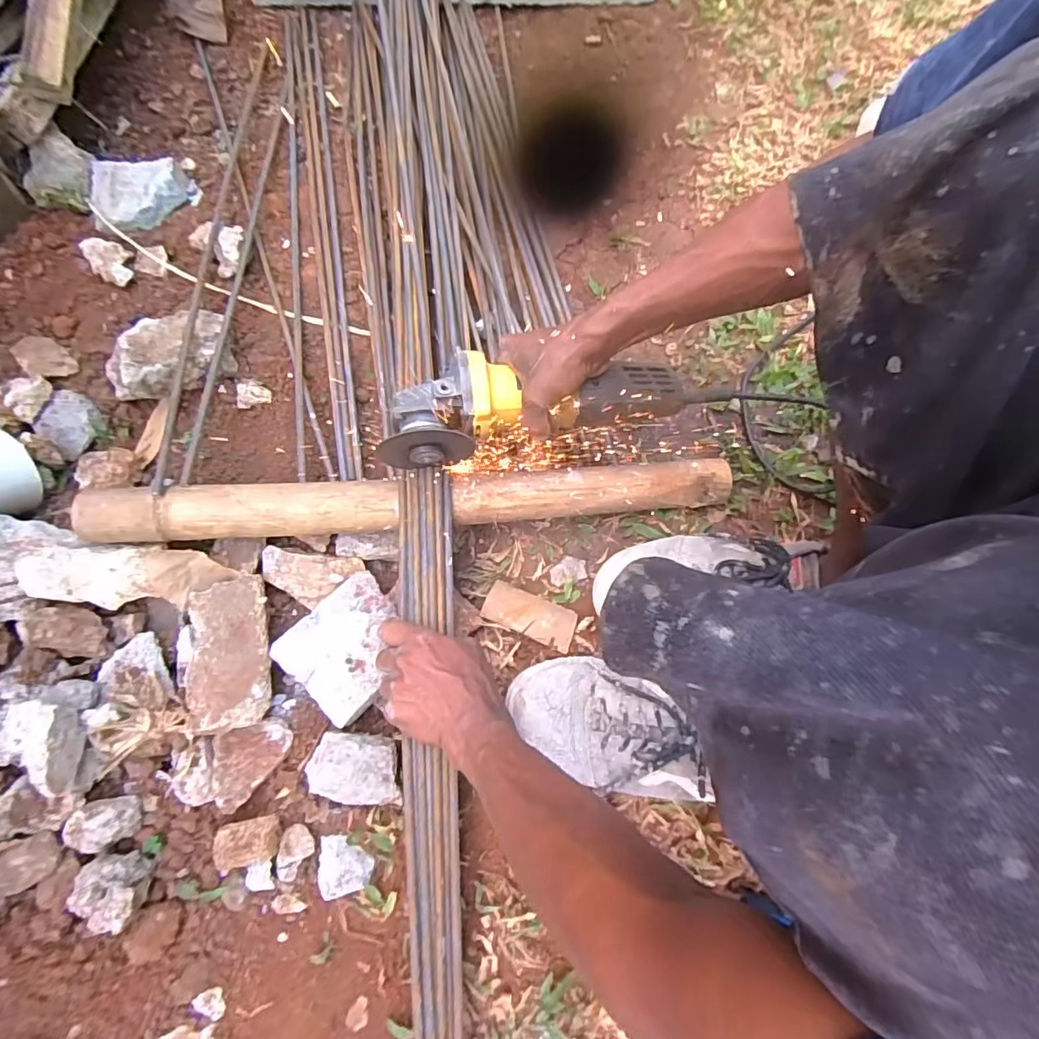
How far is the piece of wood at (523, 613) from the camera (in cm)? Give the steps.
Opposite edges: (486, 596), (573, 635)
Real size ≈ 9.5 cm
Apparent size = √((573 − 486)² + (635 − 596)²) = 95 px
Focal length ≈ 530 px
Depth = focal length × real size ÷ apparent size = 530 × 9.5 ÷ 95 = 53.0 cm
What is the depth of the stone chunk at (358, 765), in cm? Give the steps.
Opposite edges: (304, 769), (396, 769)
Real size ≈ 8.0 cm
Apparent size = 396 − 304 = 92 px
Depth = focal length × real size ÷ apparent size = 530 × 8.0 ÷ 92 = 46.1 cm
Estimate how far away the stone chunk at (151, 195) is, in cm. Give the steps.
Opposite edges: (89, 196), (199, 196)
Real size ≈ 13.4 cm
Apparent size = 199 − 89 = 110 px
Depth = focal length × real size ÷ apparent size = 530 × 13.4 ÷ 110 = 64.6 cm
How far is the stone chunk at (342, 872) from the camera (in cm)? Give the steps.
Opposite edges: (338, 834), (338, 899)
Real size ≈ 5.6 cm
Apparent size = 899 − 834 = 65 px
Depth = focal length × real size ÷ apparent size = 530 × 5.6 ÷ 65 = 45.7 cm
